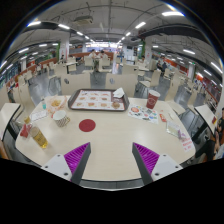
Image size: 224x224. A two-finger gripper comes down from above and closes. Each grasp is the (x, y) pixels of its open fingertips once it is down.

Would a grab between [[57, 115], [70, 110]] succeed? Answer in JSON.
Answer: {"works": false, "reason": "finger_hits_object"}

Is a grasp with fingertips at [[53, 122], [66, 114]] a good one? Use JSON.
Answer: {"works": true}

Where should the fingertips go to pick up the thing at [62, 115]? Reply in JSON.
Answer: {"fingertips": [[54, 122], [67, 116]]}

